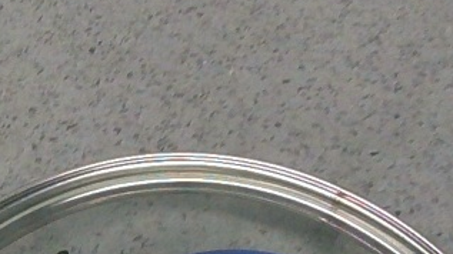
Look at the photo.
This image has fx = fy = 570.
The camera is 16.4 centimeters above the work surface.
